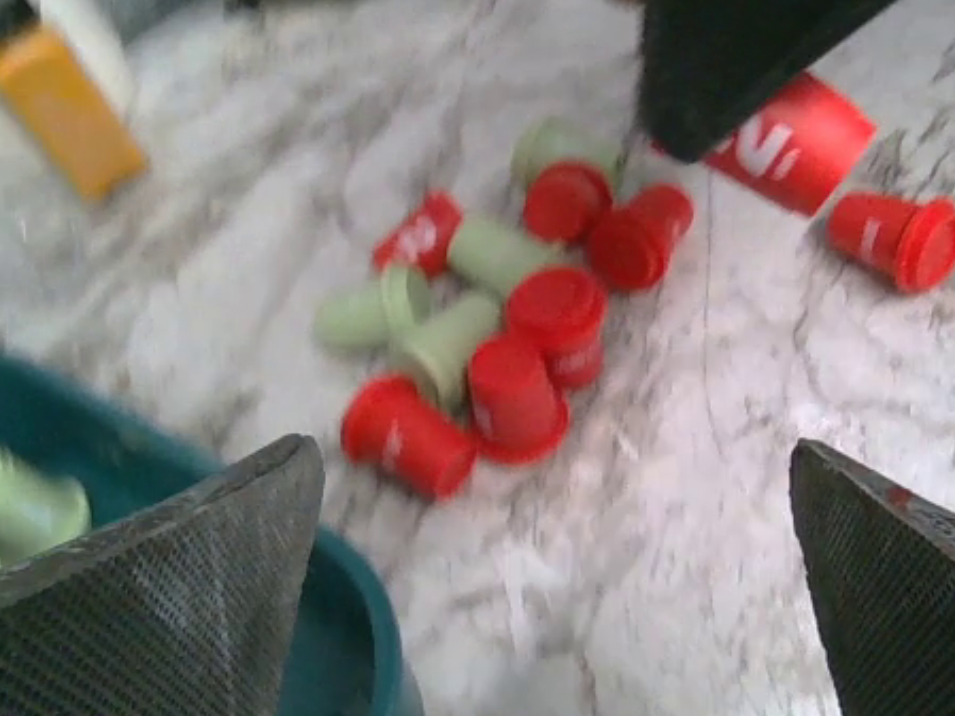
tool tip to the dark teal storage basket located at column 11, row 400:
25 centimetres
